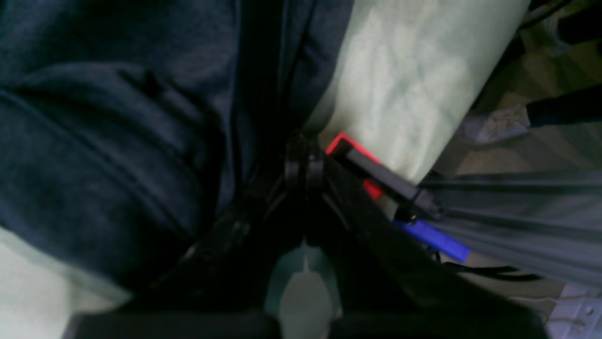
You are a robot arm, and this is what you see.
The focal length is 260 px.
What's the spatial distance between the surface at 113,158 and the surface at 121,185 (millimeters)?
approx. 10 millimeters
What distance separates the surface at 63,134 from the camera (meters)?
approx. 0.088 meters
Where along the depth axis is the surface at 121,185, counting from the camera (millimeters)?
approx. 92 millimeters
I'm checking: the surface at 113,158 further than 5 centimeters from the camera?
yes
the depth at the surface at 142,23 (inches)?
approx. 3.9 inches
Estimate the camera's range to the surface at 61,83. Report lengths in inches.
approx. 3.6 inches
